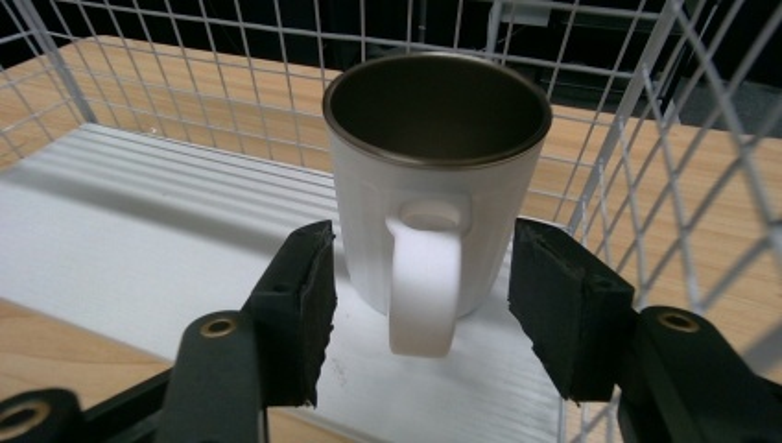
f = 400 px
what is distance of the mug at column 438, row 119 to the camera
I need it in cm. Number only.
20.1
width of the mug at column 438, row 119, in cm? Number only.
7.4
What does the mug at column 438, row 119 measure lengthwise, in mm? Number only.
122
